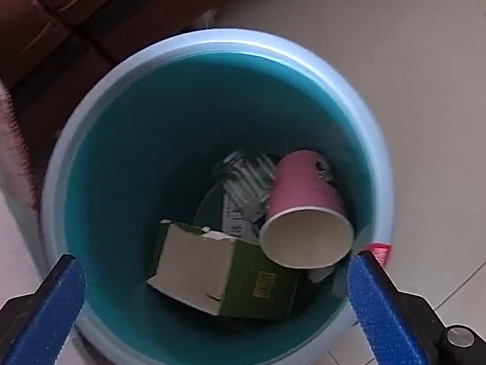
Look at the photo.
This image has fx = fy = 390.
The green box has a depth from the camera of 297 mm.
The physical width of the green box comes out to 64 mm.
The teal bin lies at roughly 333 mm from the camera.
